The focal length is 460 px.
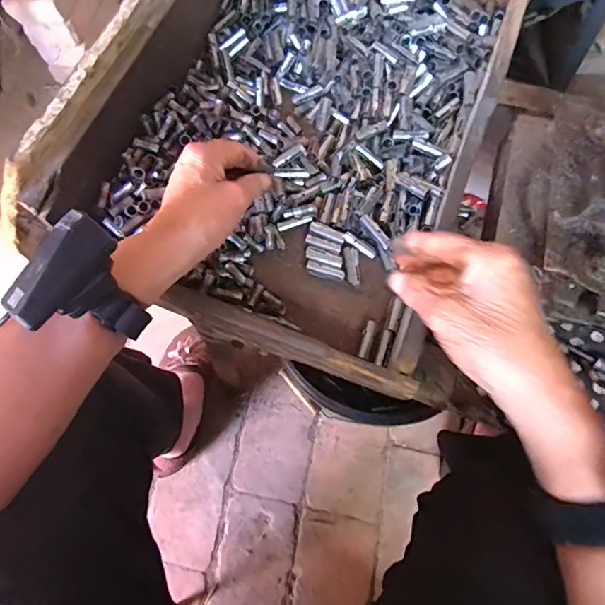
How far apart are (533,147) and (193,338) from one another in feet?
1.88

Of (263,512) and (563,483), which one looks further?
(263,512)

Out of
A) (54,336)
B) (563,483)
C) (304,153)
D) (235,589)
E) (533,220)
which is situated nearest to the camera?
(563,483)

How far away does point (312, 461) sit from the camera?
76.5 cm

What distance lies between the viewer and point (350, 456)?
2.532 feet

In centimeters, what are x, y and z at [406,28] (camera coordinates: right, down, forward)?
(11.4, -30.4, 48.3)

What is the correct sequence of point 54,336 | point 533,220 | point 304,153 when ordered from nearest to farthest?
point 54,336 < point 533,220 < point 304,153

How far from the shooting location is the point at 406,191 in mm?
457

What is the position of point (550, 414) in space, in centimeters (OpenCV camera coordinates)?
(13.0, 5.8, 25.4)

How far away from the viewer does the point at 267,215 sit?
0.46m

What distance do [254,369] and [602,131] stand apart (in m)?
0.59

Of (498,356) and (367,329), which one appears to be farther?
(367,329)

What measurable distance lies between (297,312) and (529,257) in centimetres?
22.1

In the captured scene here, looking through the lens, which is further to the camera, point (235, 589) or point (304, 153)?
point (235, 589)

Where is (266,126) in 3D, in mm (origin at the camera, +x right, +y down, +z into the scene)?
(-40, -196, 485)

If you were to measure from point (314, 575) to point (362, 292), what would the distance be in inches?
19.54

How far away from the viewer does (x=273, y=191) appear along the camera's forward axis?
1.512ft

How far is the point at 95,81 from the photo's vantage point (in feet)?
1.23

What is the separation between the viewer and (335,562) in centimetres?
72.5

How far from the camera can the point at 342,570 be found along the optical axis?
72.0 cm

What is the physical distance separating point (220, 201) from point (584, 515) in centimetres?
28.3

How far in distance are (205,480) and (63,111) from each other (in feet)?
1.94

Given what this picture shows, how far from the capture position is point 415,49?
1.618 ft
